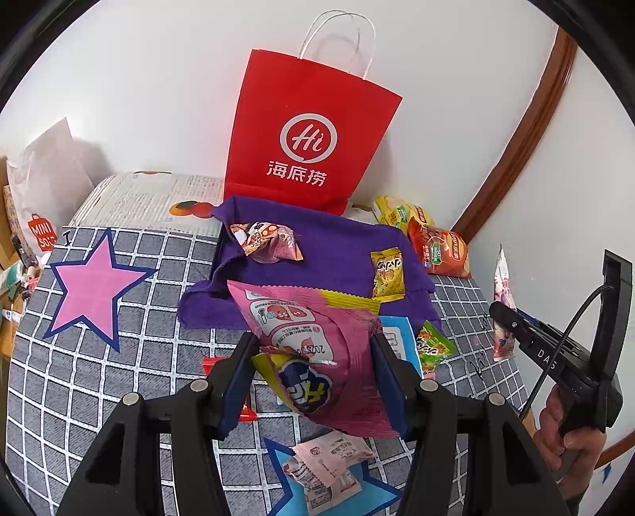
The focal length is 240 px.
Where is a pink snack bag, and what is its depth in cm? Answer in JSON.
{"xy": [327, 375], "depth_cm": 9.9}
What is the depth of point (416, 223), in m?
0.464
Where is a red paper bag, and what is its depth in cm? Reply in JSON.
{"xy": [312, 124], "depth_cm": 29.8}
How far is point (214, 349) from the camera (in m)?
0.240
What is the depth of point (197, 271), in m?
0.293
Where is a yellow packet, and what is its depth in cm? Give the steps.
Location: (389, 287)
Opposite edges: (387, 249), (388, 301)
Size in pixels = √((388 − 387)² + (301 − 249)²) = 52 px
Physical size ≈ 8.1 cm
Distance = focal length × physical size ÷ size in pixels = 240 × 8.1 ÷ 52 = 37.4 cm
